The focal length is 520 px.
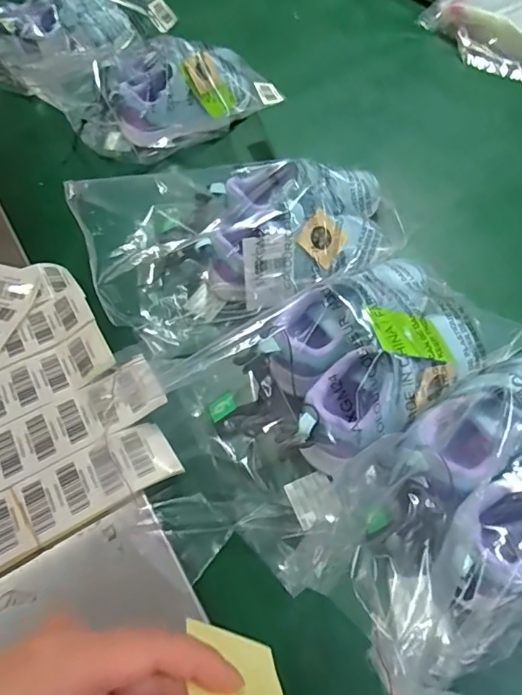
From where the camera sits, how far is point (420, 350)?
1.314ft

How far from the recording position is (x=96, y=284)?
43.7 cm

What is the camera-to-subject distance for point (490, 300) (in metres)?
0.525

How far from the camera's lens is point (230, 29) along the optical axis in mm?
1081

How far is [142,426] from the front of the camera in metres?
0.435

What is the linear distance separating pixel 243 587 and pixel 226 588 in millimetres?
13

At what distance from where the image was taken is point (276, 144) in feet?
2.183

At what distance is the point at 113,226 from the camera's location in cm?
46.6

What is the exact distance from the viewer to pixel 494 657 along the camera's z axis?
344mm

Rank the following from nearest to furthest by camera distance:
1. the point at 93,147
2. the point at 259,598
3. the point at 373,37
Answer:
the point at 259,598, the point at 93,147, the point at 373,37

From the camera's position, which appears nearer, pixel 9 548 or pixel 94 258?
pixel 9 548

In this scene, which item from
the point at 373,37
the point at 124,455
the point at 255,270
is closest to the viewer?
the point at 124,455

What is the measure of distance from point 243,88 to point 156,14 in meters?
0.266

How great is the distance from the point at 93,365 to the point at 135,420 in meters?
0.067

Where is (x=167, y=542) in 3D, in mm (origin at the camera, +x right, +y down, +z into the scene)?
(-65, 136, 384)

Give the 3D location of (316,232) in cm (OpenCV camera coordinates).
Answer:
(5.4, -11.2, 49.4)

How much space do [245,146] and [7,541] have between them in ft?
1.696

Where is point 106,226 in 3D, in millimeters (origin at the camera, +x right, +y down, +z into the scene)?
(-136, -107, 460)

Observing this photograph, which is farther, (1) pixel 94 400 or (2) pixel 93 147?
(2) pixel 93 147

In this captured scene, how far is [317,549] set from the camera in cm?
39.0

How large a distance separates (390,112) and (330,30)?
0.290 metres

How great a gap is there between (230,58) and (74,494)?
59.2 cm
